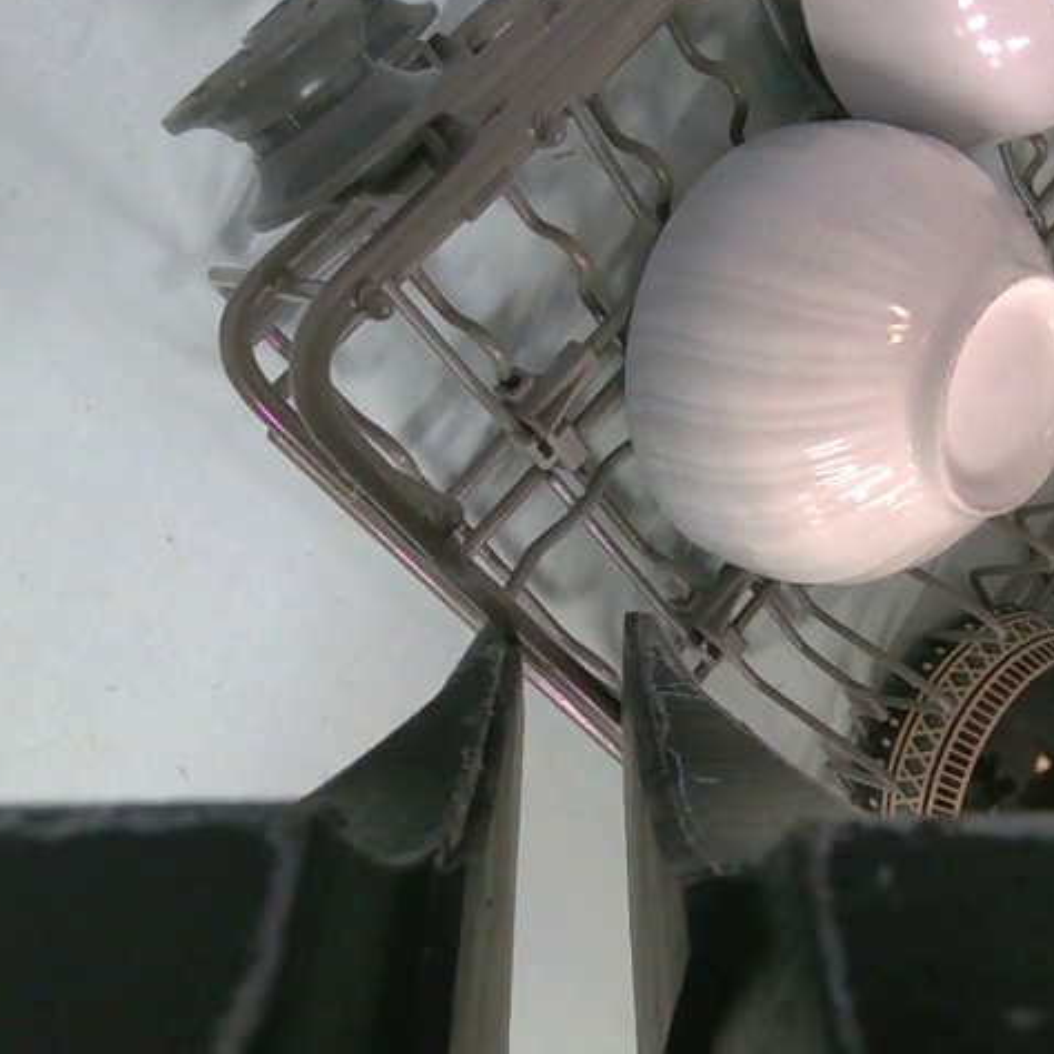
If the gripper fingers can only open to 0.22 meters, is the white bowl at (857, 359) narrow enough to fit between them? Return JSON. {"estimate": true}
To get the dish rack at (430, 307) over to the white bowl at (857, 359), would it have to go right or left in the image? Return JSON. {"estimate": "right"}
